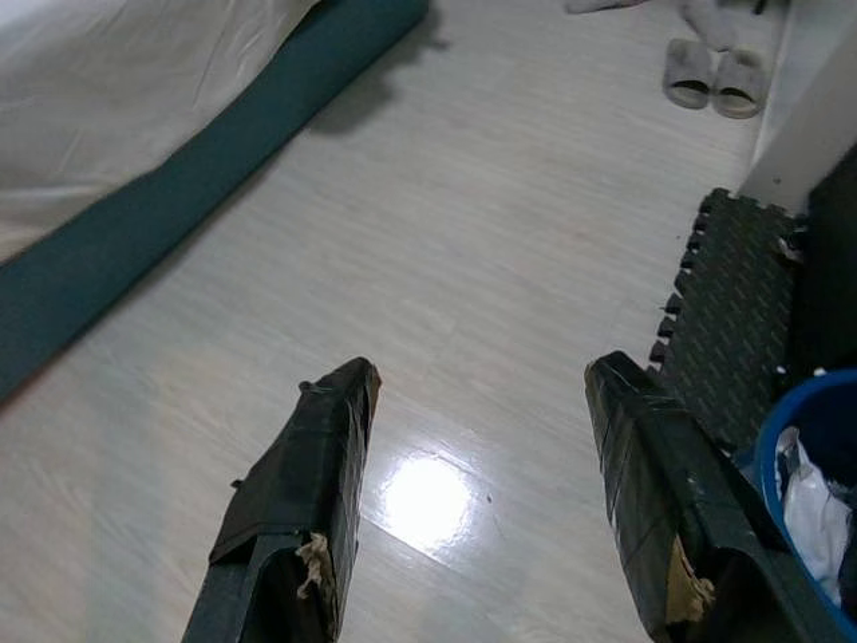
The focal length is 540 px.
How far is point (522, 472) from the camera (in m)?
0.760
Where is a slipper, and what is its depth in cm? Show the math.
Location: (688, 77)
Edge pixels: (664, 70), (712, 77)
Apparent size = √((712 - 664)² + (77 - 70)²) = 49 px
Real size ≈ 10.7 cm
Depth = focal length · real size / apparent size = 540 · 10.7 / 49 = 117.9 cm
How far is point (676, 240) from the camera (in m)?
1.012
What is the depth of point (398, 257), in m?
0.964
